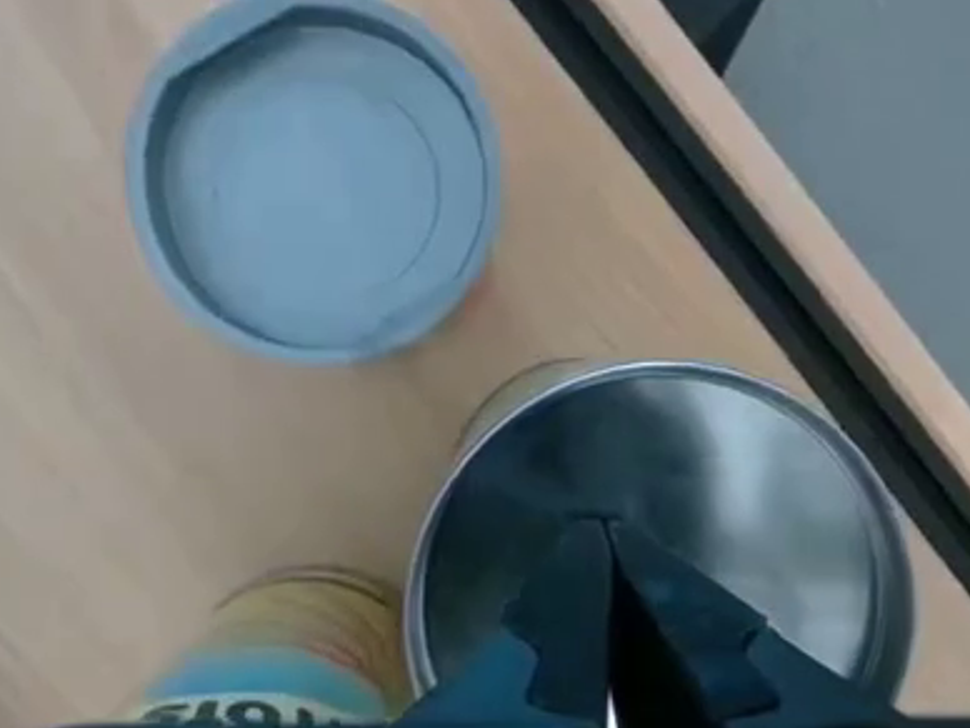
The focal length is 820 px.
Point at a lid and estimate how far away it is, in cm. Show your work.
Location: (316, 166)
Edges: (128, 175), (496, 175)
Apparent size = 496 - 128 = 368 px
Physical size ≈ 6.2 cm
Depth = focal length × physical size / apparent size = 820 × 6.2 / 368 = 13.8 cm
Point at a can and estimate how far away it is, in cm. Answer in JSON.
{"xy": [293, 661], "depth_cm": 14.8}
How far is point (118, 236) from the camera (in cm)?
19.5
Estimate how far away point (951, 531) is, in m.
0.220
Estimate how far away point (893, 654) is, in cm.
13.1
